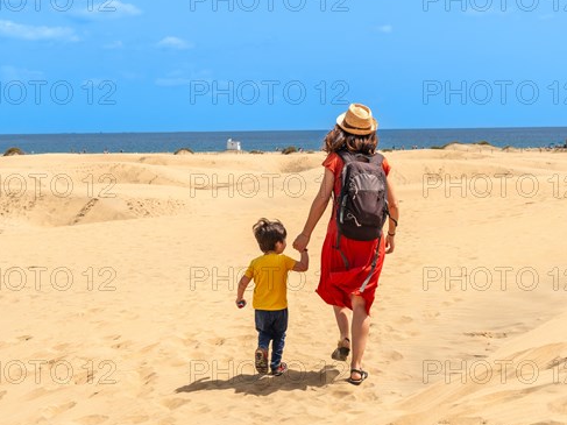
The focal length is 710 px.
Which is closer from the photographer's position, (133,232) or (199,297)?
(199,297)

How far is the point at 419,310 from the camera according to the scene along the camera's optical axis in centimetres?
801

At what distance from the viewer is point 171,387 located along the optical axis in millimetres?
5682

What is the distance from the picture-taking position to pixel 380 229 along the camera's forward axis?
5.06 meters

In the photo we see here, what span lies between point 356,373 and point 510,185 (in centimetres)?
1673

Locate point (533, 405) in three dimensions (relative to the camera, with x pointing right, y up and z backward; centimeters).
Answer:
(132, -102, -371)

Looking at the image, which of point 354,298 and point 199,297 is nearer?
point 354,298

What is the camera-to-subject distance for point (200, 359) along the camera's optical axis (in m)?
6.43

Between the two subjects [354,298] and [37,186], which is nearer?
[354,298]

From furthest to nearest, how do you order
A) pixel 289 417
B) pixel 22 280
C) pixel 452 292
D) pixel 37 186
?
pixel 37 186
pixel 22 280
pixel 452 292
pixel 289 417

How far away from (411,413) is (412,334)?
9.26 feet

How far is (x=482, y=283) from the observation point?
9.20 meters

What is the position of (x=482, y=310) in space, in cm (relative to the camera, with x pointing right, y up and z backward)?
(220, -108, -780)

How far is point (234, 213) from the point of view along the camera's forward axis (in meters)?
19.7

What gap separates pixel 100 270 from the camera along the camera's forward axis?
464 inches

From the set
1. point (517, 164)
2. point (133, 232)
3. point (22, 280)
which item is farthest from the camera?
point (517, 164)

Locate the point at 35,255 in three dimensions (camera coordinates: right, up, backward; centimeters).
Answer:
(-464, -81, -1343)

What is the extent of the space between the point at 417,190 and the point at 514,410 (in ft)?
61.1

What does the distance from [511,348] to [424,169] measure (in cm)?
2485

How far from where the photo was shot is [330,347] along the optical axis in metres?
6.70

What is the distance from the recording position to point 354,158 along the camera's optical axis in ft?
16.7

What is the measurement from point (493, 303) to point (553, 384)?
14.0 ft

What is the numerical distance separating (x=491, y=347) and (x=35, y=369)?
13.8ft
